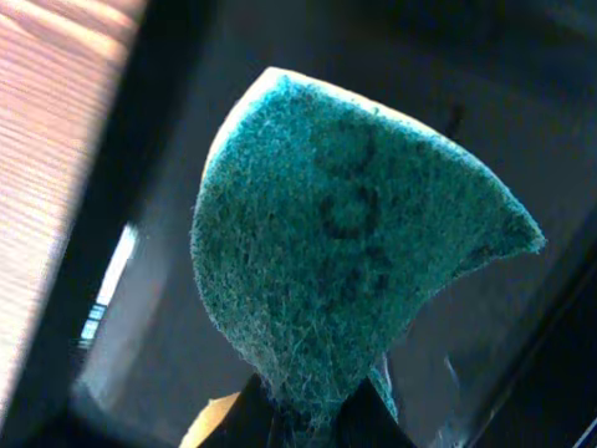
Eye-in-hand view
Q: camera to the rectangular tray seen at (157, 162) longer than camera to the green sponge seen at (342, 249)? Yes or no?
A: yes
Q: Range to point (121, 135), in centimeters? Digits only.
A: 16.3
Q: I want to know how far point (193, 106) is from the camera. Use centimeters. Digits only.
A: 15.9
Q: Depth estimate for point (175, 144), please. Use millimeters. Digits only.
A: 163
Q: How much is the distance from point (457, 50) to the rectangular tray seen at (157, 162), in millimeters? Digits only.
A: 122
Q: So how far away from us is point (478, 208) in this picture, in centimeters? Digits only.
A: 6.8
